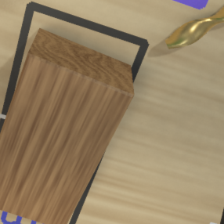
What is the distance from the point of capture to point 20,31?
0.170m

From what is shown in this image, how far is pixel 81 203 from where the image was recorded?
0.702 feet

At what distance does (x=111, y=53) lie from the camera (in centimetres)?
17.5

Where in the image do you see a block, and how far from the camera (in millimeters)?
(56, 129), 157 millimeters

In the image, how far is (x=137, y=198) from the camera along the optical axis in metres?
0.212

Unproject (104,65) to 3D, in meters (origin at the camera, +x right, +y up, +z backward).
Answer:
(-0.003, 0.018, -0.163)

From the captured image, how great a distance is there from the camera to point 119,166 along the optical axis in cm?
20.2

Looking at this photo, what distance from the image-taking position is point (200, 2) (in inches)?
6.51

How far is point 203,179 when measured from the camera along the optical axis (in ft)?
0.678

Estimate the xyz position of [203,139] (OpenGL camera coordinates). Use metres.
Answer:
(0.043, -0.013, -0.195)

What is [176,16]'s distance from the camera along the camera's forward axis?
0.168 metres
